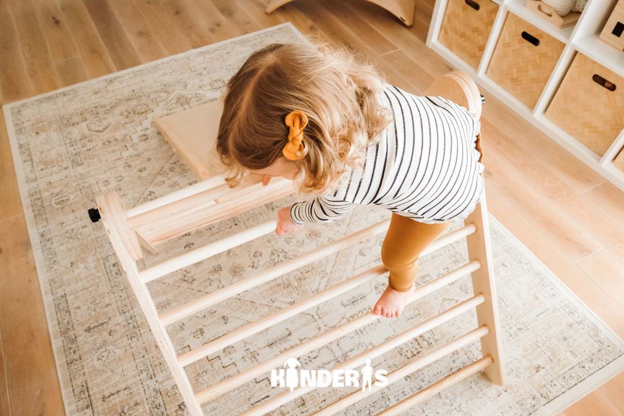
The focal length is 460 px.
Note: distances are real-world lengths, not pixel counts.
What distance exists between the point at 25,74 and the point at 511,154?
7.53 feet

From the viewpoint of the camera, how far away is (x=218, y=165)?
1384mm

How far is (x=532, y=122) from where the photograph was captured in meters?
2.05

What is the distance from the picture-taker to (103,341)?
143 cm

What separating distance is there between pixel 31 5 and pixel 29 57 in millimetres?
536

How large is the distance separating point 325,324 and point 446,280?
1.55 feet

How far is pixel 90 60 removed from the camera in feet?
7.65

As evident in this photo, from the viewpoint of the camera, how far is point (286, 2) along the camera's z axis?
8.42 ft

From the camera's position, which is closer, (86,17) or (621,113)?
(621,113)

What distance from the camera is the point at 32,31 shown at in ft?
8.15

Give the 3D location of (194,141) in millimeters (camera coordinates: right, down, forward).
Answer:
(-425, -239, 1677)

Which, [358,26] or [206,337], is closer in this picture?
[206,337]

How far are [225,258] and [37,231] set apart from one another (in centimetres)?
70

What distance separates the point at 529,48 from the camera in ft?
6.39

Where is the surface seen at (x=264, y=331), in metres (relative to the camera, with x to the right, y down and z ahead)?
(-0.15, 0.39, 1.45)

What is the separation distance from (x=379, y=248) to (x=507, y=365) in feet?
1.78

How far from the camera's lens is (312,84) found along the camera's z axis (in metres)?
0.72

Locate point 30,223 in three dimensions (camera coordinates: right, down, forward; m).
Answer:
(-1.03, 0.06, 1.70)

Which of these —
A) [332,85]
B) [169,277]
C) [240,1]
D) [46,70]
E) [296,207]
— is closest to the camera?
[332,85]

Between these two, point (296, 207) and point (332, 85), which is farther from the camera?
point (296, 207)

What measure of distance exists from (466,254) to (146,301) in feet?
3.82

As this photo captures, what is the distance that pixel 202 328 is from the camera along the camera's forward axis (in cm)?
146

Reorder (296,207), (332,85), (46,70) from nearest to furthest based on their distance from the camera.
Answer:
(332,85) < (296,207) < (46,70)
